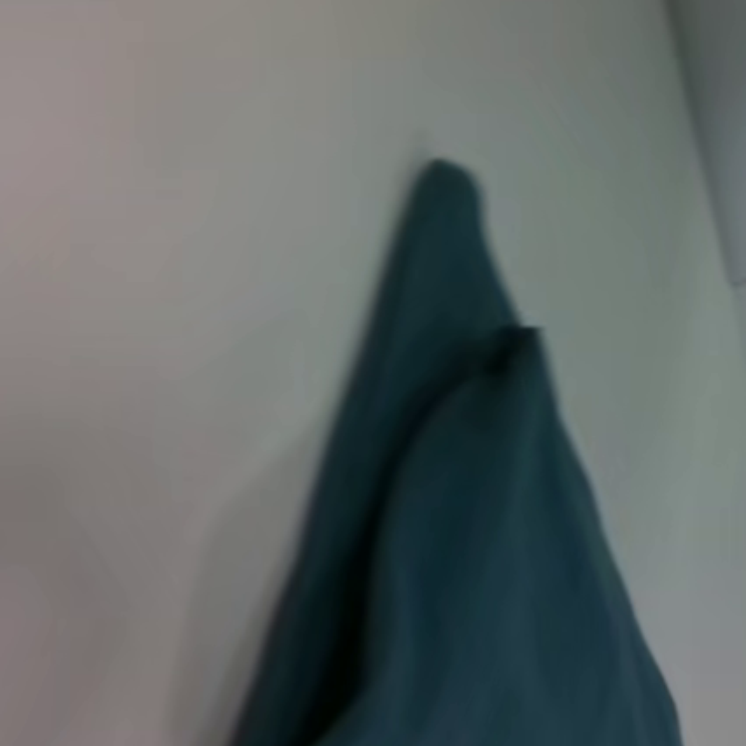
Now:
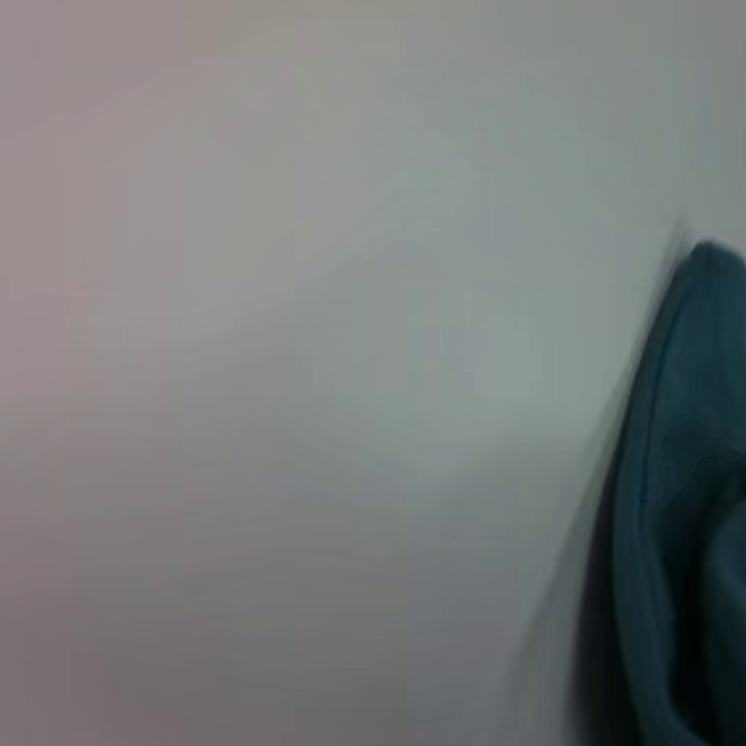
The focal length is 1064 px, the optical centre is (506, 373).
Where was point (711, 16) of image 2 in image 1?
out of view
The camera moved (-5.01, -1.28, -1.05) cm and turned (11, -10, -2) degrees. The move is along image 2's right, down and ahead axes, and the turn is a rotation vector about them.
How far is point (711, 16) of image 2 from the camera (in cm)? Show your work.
In image 1: out of view, so can't triangulate
Depth ≈ 40.1 cm
